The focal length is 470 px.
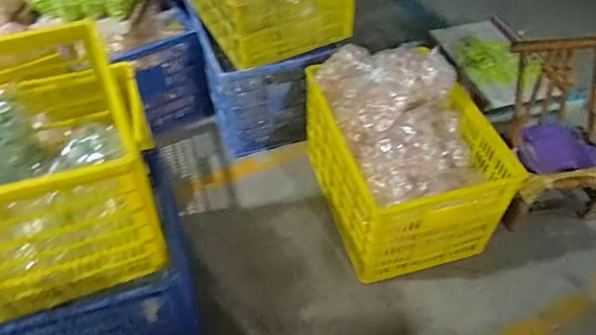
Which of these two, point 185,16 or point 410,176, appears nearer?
point 410,176

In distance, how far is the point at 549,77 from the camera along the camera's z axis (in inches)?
59.07

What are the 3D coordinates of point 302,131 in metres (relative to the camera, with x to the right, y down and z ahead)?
(0.017, -0.129, 1.687)

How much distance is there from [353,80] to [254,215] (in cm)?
57.9

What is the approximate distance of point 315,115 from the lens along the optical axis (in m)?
1.54

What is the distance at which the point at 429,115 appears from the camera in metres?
1.43

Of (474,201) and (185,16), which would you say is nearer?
(474,201)

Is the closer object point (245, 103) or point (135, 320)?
point (135, 320)

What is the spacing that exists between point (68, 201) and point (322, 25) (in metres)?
1.00

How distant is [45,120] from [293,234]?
862 millimetres

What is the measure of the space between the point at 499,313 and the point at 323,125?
778 millimetres

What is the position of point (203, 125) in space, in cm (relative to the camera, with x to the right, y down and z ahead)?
(-37.2, -16.5, 183.6)

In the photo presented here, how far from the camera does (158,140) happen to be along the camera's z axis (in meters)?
1.79

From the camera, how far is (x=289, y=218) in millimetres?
1626

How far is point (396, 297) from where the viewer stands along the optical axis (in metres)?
1.42

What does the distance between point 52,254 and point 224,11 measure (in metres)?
0.85

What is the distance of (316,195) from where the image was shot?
64.41 inches

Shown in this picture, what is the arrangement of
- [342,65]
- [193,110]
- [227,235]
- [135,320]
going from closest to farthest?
1. [135,320]
2. [342,65]
3. [227,235]
4. [193,110]

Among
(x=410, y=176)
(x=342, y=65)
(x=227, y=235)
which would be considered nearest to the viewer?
(x=410, y=176)

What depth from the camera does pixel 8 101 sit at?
1.02 metres

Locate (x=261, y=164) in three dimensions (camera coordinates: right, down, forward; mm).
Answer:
(-133, -13, 1712)

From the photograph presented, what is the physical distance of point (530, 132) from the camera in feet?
5.17

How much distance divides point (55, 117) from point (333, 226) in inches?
37.39
